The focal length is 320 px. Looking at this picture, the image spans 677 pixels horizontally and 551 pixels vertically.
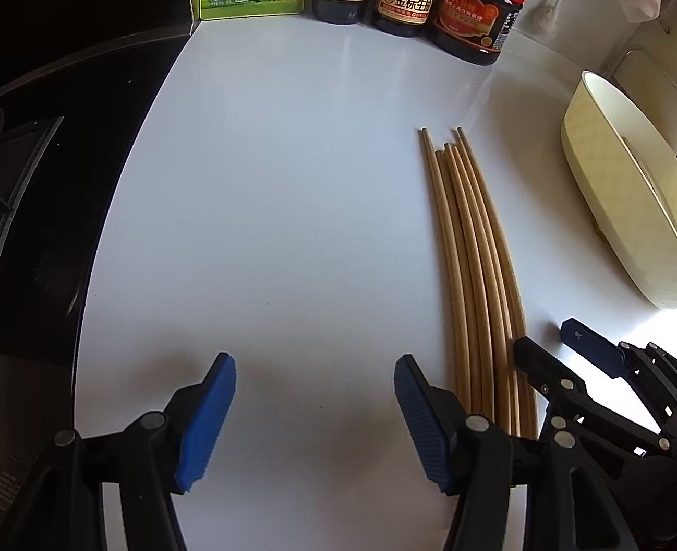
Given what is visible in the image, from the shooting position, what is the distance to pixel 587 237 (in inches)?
8.66

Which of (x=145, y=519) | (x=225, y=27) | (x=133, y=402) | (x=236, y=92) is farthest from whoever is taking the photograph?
(x=225, y=27)

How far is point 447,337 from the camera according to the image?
0.165m

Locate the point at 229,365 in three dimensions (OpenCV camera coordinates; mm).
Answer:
(-41, 34, 112)

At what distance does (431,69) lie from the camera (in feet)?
0.900

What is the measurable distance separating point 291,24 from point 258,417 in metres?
0.380

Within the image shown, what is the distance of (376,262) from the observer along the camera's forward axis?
0.175 metres

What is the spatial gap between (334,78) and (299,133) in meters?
0.083

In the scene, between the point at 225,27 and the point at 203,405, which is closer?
the point at 203,405

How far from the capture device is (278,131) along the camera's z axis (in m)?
0.203

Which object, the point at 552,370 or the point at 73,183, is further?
the point at 73,183

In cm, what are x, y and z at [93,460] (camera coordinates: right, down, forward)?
(-6.5, 5.0, 5.5)

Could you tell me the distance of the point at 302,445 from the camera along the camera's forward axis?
0.436 ft

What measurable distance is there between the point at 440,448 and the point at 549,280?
17.7 cm

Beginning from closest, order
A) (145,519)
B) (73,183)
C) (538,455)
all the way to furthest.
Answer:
(145,519)
(538,455)
(73,183)

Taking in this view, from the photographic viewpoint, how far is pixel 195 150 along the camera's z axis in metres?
0.188

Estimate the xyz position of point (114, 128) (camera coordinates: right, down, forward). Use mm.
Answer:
(-177, -119, 189)

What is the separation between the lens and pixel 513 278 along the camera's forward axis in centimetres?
17.8

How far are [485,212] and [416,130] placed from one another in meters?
0.083

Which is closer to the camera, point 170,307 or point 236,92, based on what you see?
point 170,307

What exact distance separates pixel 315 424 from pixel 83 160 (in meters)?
0.245

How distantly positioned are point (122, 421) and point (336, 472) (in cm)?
10.8

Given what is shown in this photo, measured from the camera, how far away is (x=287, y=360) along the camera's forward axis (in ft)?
0.484
